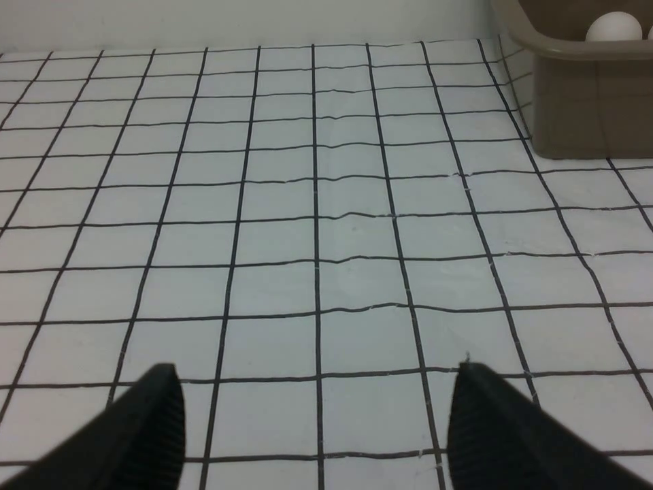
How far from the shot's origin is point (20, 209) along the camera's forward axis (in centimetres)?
38.5

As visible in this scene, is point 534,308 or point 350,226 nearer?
point 534,308

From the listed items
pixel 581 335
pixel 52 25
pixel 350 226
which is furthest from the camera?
pixel 52 25

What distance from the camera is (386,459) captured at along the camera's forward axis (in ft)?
0.829

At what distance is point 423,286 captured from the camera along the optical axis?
12.78 inches

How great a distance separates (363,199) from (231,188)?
8.5 centimetres

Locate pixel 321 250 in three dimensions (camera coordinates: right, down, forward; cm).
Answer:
(-0.3, 0.3, 34.7)

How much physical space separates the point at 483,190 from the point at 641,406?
0.521ft

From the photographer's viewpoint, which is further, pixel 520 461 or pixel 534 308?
pixel 534 308

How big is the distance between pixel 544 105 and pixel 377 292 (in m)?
0.158

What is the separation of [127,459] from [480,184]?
13.20 inches

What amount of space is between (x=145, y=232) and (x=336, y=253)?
0.382ft

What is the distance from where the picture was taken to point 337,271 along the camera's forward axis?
0.335 metres

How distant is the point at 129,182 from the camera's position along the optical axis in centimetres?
40.1

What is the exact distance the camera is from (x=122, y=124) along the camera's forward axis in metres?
0.457

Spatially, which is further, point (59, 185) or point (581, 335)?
point (59, 185)

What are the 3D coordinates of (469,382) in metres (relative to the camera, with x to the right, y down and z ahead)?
(0.025, 0.024, 0.107)

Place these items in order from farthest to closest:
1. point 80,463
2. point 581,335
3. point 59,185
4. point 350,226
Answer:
point 59,185 → point 350,226 → point 581,335 → point 80,463

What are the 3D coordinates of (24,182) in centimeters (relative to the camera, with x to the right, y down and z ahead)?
(-20.1, -4.2, 40.6)

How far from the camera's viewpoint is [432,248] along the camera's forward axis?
1.139 feet

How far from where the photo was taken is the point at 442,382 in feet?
0.921

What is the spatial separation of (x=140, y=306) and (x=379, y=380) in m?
0.131

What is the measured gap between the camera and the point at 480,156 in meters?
0.413
